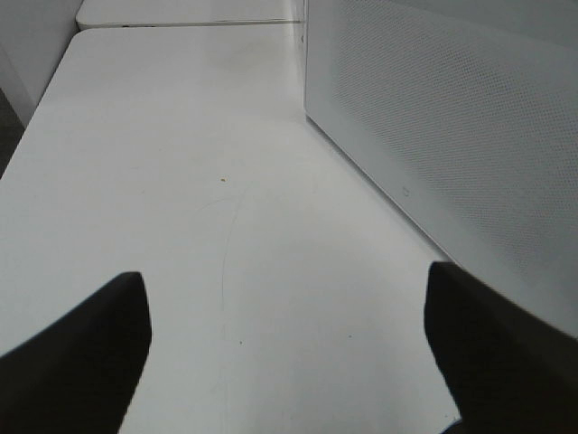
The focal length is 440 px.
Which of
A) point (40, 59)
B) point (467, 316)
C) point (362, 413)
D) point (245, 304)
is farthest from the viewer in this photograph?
point (40, 59)

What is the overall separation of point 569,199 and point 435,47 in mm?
139

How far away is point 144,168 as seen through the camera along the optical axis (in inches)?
20.15

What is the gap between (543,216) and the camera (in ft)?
1.001

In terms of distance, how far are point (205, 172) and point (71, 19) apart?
0.402 meters

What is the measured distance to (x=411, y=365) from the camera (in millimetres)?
363

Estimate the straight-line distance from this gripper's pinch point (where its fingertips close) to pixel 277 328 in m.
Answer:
0.276

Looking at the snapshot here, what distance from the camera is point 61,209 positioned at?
1.556 feet

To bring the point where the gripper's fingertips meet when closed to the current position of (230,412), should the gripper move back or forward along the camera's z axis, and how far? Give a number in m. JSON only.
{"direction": "forward", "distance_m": 0.220}

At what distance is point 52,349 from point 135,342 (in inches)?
1.21

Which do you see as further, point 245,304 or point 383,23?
point 245,304

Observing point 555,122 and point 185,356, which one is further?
point 185,356

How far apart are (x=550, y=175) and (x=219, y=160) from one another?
33.9cm

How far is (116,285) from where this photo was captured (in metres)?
0.107

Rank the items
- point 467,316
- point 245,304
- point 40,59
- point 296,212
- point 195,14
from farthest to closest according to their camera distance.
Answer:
point 195,14 > point 40,59 > point 296,212 > point 245,304 > point 467,316

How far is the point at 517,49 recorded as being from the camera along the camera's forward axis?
273 mm

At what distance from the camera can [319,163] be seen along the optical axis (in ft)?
1.687

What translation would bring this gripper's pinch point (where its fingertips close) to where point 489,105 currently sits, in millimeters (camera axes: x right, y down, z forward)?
(139, -95, 187)

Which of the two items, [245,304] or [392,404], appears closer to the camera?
[392,404]

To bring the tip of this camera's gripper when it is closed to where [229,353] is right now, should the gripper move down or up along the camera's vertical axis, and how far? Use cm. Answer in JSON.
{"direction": "down", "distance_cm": 9.8}

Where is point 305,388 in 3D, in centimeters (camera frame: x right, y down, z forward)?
(1.4, 15.0, 35.2)

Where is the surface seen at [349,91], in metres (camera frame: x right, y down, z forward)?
(0.062, -0.106, 0.450)

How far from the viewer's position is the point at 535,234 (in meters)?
0.318

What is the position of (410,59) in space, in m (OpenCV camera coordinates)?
(0.098, -0.110, 0.357)

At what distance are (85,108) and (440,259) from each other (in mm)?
472

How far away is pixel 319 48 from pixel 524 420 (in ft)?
1.415

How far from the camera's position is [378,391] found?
0.350 metres
